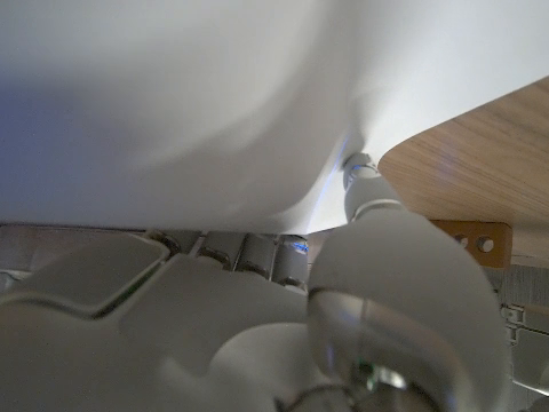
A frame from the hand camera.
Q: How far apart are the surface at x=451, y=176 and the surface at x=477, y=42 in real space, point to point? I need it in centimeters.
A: approx 15.3 centimetres
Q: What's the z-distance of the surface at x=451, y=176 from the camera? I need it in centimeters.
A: I'd say 20.9 centimetres.
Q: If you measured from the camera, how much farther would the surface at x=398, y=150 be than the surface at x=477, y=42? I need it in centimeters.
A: I'd say 10.3 centimetres.
